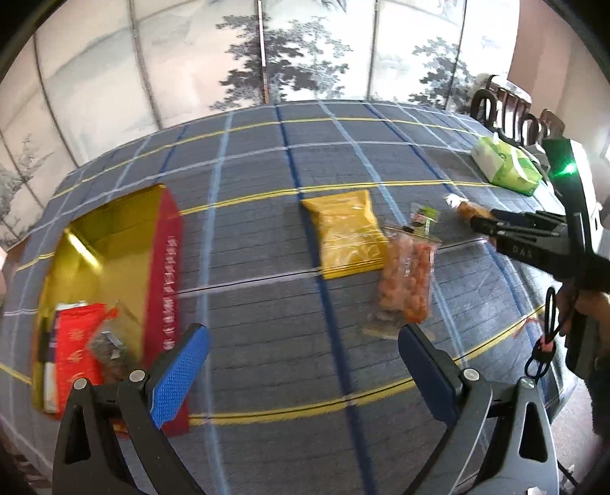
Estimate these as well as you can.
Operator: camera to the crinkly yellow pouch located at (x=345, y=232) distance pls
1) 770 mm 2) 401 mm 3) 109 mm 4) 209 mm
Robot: 4
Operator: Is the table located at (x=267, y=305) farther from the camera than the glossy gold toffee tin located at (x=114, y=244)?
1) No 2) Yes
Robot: 1
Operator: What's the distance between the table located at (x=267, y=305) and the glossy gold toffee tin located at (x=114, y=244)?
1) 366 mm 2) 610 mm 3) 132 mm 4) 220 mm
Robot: 4
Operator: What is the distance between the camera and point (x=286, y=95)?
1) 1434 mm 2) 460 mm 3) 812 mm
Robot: 3
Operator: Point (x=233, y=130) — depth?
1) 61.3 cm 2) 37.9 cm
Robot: 2
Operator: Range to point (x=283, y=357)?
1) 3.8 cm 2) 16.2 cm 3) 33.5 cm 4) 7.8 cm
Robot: 2
